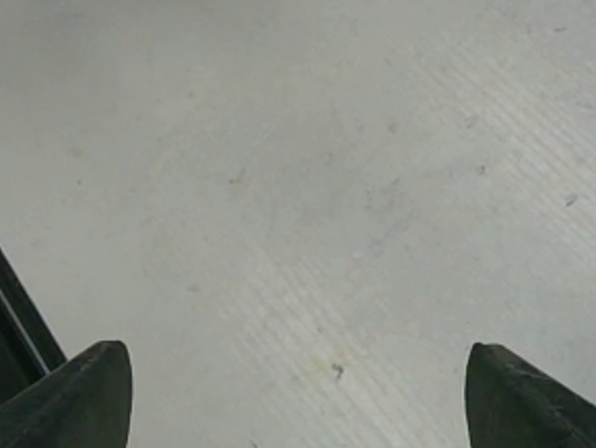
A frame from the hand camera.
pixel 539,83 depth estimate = 0.328 m.
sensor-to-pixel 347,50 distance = 0.370 m.
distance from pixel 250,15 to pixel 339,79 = 0.062 m.
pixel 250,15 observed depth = 0.397 m.
